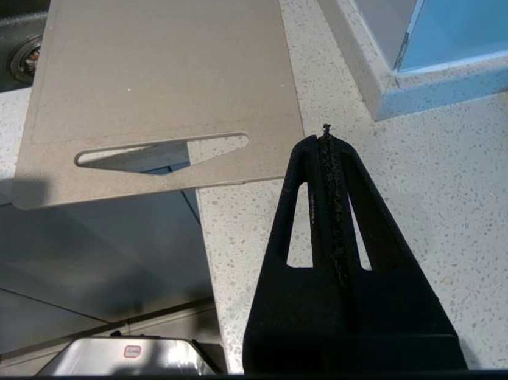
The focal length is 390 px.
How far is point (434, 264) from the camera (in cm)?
29.9
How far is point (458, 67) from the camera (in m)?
0.34
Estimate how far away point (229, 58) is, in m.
0.41
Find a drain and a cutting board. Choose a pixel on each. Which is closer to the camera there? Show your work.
Drain: pixel (22, 64), depth ≈ 66.6 cm
Cutting board: pixel (165, 69), depth ≈ 39.7 cm
Depths: 39.7 < 66.6
Answer: cutting board
